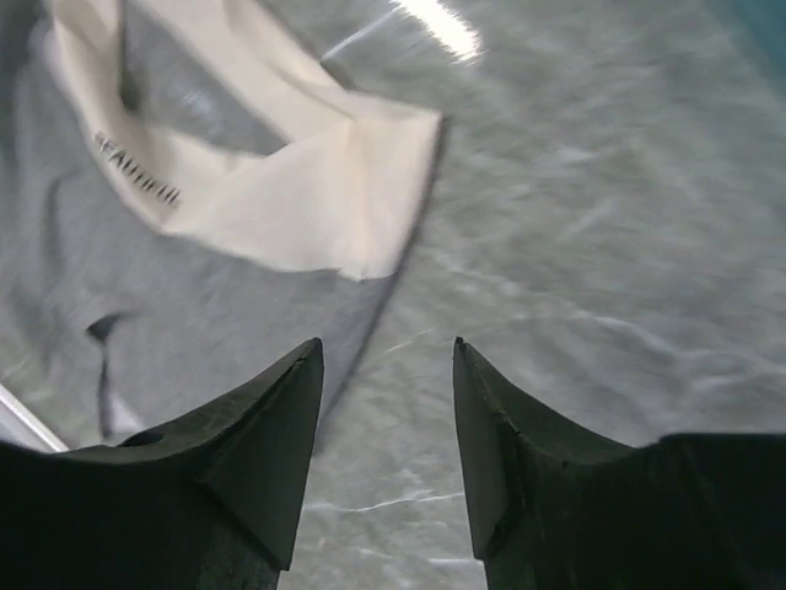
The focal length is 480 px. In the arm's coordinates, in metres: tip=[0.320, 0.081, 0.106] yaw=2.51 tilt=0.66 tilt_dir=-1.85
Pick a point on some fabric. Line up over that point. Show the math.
Fabric: pixel (132, 307)
Where the gripper would land: (444, 281)
Gap right in the picture ≈ -0.191 m
Gap up in the picture ≈ -0.027 m
Picture right, in the arm's axes = (cos(yaw), sin(yaw)) = (cos(2.51), sin(2.51)) = (-0.807, 0.590)
Picture up, in the arm's axes = (-sin(yaw), cos(yaw)) = (-0.590, -0.807)
Move = gap right * picture right + gap up * picture up = -0.191 * (-0.807, 0.590) + (-0.027) * (-0.590, -0.807) = (0.170, -0.091) m
Target = tip + move = (0.320, 0.081) + (0.170, -0.091) = (0.490, -0.010) m
Length of the move = sqrt(0.170^2 + (-0.091)^2) = 0.193 m
Already lined up (within 0.02 m)? 0.193 >= 0.02, so no
